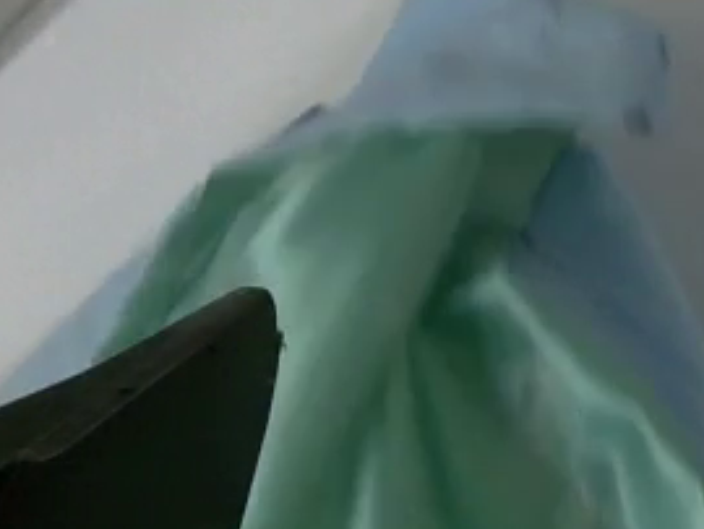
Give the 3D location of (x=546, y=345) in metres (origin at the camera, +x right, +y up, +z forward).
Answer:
(0.059, -0.025, 0.317)

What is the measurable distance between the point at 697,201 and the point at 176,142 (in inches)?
10.39

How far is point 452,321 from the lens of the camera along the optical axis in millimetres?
335

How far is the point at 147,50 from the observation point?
1.722 feet

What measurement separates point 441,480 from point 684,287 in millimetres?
113

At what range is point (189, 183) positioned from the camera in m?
0.512

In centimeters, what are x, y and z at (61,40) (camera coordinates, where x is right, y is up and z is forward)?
(-14.9, 11.7, 56.3)

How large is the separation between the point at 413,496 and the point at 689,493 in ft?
0.270

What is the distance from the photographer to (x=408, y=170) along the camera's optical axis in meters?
0.315

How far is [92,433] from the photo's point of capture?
10.0 centimetres

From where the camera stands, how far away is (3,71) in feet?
1.946

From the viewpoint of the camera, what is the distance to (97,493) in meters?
0.101

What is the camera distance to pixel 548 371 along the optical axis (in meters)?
0.318

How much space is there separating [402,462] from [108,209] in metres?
0.279

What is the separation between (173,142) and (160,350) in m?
0.406

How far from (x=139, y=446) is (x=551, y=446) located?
23.1 cm

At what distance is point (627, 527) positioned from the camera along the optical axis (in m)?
0.311

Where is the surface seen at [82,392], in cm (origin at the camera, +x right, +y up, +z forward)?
(-2.6, -1.2, 11.1)
